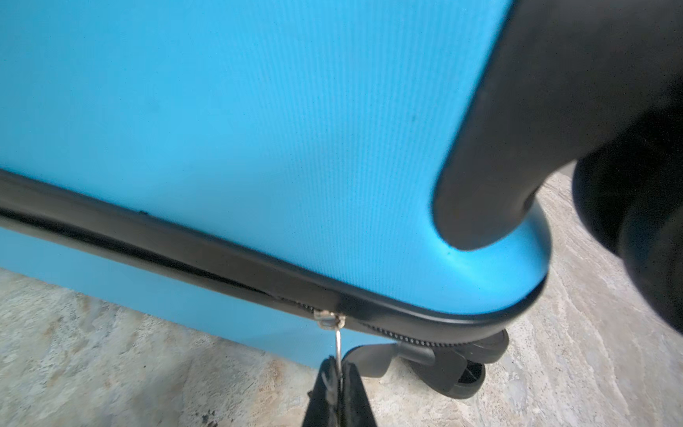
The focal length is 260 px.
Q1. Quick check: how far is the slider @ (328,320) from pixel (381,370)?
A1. 10.1 centimetres

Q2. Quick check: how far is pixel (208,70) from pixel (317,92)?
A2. 1.9 centimetres

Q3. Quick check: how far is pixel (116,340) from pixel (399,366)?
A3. 19.3 centimetres

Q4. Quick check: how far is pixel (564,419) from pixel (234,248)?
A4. 26.2 centimetres

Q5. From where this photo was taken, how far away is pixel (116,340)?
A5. 16.8 centimetres

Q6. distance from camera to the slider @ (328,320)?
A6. 8.7 centimetres

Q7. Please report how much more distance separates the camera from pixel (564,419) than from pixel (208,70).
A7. 14.8 centimetres

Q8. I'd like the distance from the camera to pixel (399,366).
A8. 19.1 centimetres

